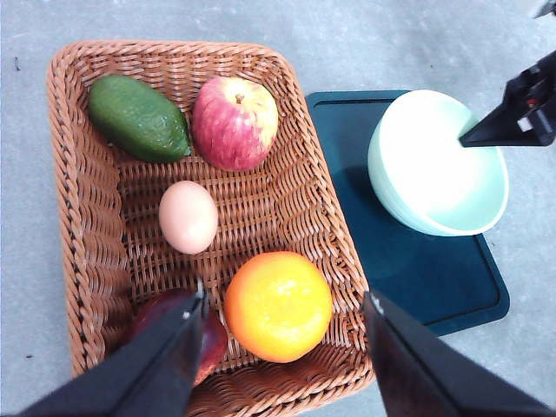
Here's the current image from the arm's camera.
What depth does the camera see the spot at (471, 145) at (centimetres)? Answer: 38.8 centimetres.
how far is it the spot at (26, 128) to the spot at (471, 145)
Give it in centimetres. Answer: 40.2 centimetres.
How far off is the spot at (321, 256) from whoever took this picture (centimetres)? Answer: 31.9 centimetres.
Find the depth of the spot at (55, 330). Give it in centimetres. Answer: 28.3 centimetres.
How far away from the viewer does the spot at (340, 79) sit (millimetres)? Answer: 463 millimetres.
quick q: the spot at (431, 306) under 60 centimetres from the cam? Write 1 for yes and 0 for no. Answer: 1
